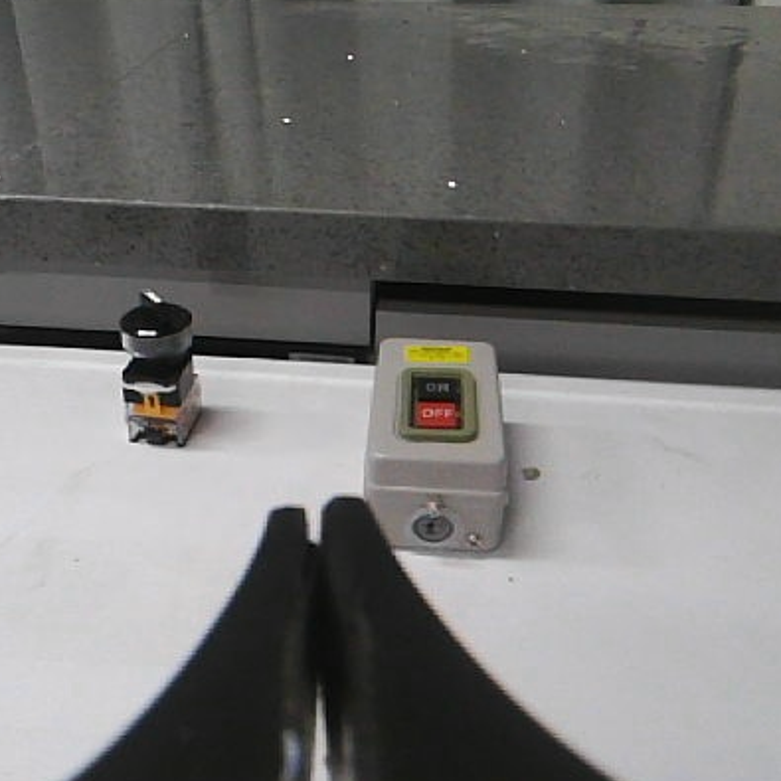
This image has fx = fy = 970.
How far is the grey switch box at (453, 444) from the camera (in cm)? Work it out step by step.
Real size ≈ 5.6 cm
Opposite edges: (368, 444), (503, 444)
Apparent size = 503 - 368 = 135 px
Depth = focal length × real size / apparent size = 970 × 5.6 / 135 = 40.2 cm
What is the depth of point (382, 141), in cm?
62.1
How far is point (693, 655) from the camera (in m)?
0.369
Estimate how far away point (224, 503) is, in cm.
45.3
